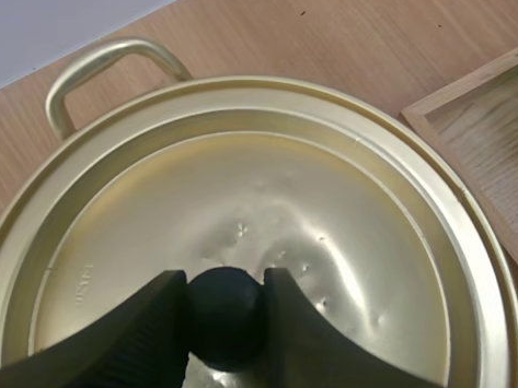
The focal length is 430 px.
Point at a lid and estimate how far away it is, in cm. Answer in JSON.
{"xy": [254, 173], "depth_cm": 15.0}
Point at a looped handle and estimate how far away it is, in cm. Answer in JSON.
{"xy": [94, 61], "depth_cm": 14.8}
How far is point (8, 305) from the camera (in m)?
0.139
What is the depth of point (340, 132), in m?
0.152
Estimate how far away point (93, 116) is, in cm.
24.7
